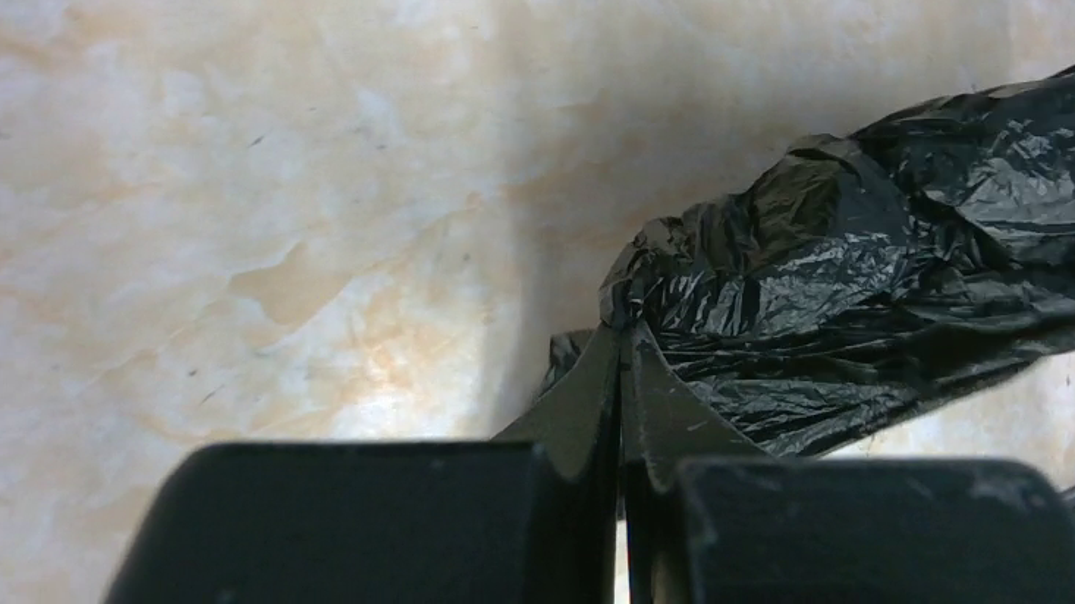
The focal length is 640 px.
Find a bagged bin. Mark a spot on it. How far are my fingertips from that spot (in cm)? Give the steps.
Where the fingertips would meet: pixel (623, 334), depth ~ 14.9 cm
Bagged bin: pixel (986, 236), depth ~ 18.3 cm
Ahead = object depth - fingertip depth = 18.3 - 14.9 = 3.4 cm
Right of the fingertips ~ 10.5 cm
Down from the fingertips ~ -2.4 cm
Straight-line distance = sqrt(ahead**2 + right**2 + down**2) = sqrt(3.4**2 + 10.5**2 + (-2.4)**2) = 11.3 cm
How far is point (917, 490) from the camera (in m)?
0.032
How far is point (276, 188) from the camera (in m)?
0.243
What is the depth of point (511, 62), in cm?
27.8
